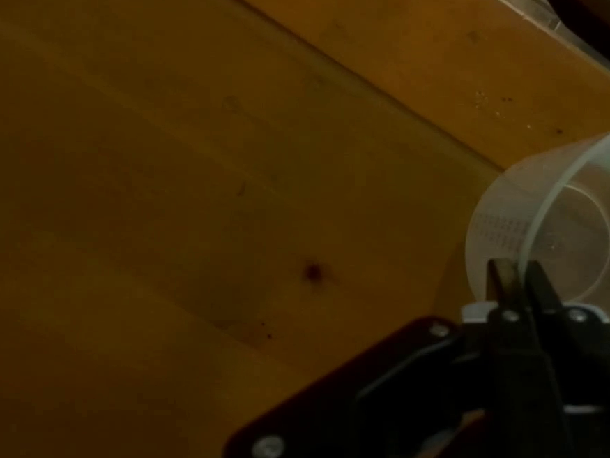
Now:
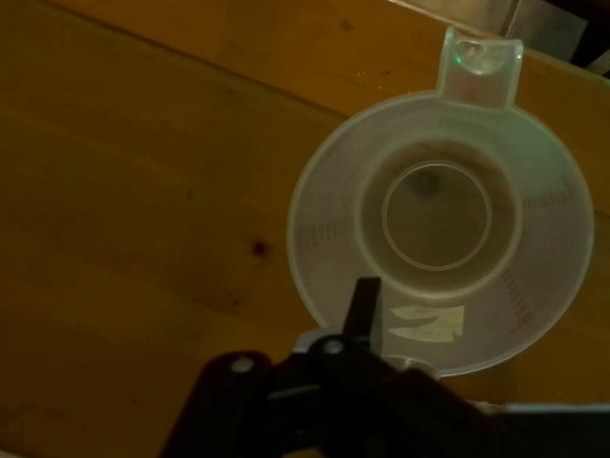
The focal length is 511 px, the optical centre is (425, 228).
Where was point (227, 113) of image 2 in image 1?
[313, 104]
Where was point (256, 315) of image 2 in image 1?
[292, 355]
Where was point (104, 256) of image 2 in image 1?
[111, 247]
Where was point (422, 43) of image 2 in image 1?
[554, 75]
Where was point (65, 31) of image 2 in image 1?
out of view
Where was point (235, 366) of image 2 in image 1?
on the gripper
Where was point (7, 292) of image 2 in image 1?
out of view
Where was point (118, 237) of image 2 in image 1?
[137, 226]
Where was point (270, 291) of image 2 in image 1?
[317, 327]
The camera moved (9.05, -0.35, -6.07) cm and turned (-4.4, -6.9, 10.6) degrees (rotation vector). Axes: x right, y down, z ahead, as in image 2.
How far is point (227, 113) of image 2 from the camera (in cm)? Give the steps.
In image 1: (313, 104)
Lens distortion: small
Corrected for the turn = (313, 104) rotated by (4.4, 6.9, -10.6) degrees = (350, 82)
Parallax in x = 350 - 227 = 123 px
Pixels from centre = 350 - 425 = -75 px
Depth = (focal length * move right - pixels from centre * move ahead) / parallax = (511 * 9.05 - (-75) * (-6.07)) / 123 = (4624.55 - 455.25) / 123 = 4169.3 / 123 = 33.9 cm
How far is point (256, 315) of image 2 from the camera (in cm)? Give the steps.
In image 1: (292, 355)
Lens distortion: small
Corrected for the turn = (292, 355) rotated by (4.4, 6.9, -10.6) degrees = (378, 328)
Parallax in x = 378 - 256 = 122 px
Pixels from centre = 378 - 425 = -47 px
Depth = (focal length * move right - pixels from centre * move ahead) / parallax = (511 * 9.05 - (-47) * (-6.07)) / 122 = (4624.55 - 285.29) / 122 = 4339.26 / 122 = 35.6 cm
